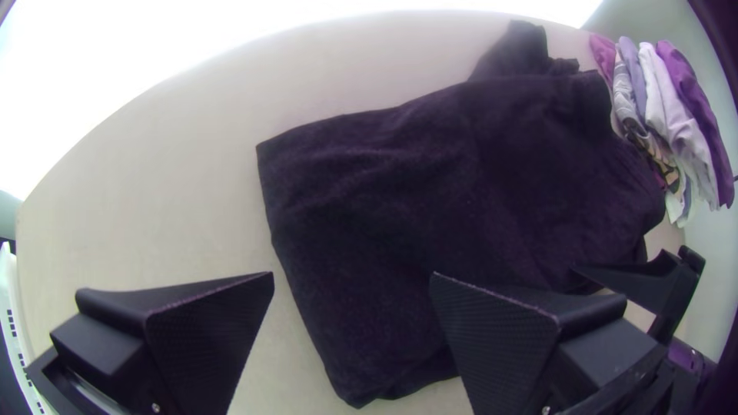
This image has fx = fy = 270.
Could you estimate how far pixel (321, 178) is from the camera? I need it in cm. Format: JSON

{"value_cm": 14.4}

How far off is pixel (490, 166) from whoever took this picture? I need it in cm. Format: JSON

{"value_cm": 14.2}

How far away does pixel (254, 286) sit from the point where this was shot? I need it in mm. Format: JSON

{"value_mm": 91}

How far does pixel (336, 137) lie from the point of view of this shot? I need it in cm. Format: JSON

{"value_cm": 15.3}

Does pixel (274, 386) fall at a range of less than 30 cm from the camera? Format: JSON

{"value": true}

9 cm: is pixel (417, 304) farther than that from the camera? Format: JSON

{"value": true}

